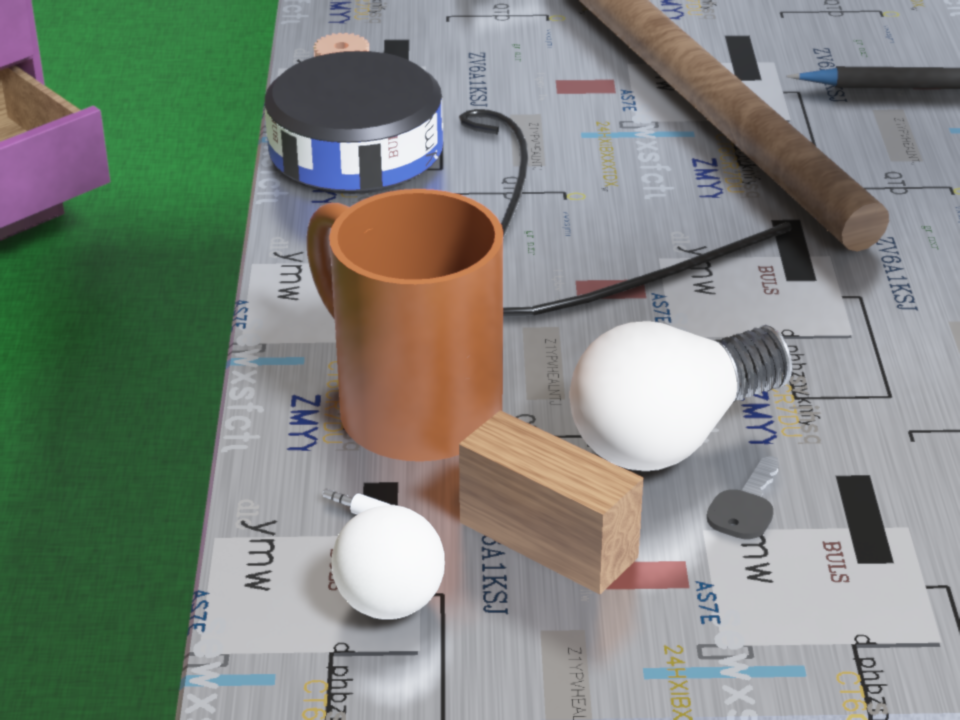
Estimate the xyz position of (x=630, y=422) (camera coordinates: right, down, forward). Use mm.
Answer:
(56, 23, 725)

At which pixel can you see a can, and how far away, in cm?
(354,121), 90.8 cm

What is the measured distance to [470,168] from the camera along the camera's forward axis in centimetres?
94.1

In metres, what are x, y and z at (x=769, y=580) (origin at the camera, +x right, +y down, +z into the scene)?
(0.105, 0.080, 0.710)

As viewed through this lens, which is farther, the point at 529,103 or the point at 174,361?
the point at 174,361

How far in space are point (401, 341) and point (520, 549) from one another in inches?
3.51

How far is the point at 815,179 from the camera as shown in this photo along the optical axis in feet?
2.91

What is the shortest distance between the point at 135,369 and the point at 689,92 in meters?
1.00

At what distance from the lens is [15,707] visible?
151.6 centimetres

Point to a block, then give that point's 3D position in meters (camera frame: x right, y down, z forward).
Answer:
(550, 501), at (0.025, 0.050, 0.696)

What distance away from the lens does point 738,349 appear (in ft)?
2.49

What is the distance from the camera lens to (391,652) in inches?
26.85

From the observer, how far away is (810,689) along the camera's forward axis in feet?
2.19

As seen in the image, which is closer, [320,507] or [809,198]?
[320,507]

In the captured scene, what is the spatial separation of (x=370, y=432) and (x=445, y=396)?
0.04 meters

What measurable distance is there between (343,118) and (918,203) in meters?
0.27

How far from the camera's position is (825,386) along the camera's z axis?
0.80 meters

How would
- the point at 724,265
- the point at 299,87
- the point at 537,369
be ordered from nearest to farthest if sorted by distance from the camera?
the point at 537,369 < the point at 724,265 < the point at 299,87

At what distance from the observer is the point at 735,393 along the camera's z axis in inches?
29.67
